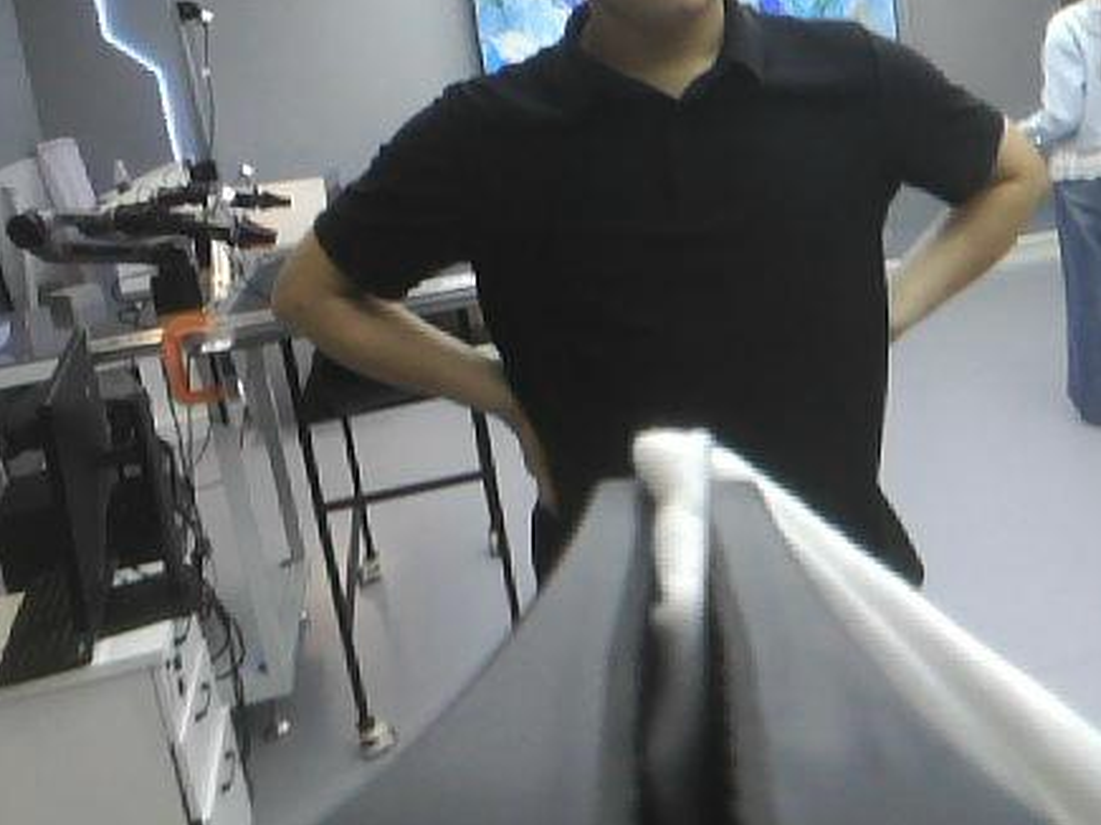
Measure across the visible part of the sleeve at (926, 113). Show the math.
True size ≈ 8.7 cm
Opposite edges: (893, 161), (949, 82)
Size in the image = √((949 - 893)² + (161 - 82)²) = 97 px
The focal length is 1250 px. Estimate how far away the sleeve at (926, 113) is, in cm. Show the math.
Depth = focal length · true size / size in the image = 1250 · 8.7 / 97 = 112.1 cm
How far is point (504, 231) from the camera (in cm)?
103.2
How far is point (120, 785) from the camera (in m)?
2.08
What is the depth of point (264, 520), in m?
3.34
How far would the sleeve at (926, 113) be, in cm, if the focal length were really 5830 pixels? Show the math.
Depth = focal length · true size / size in the image = 5830 · 8.7 / 97 = 522.9 cm
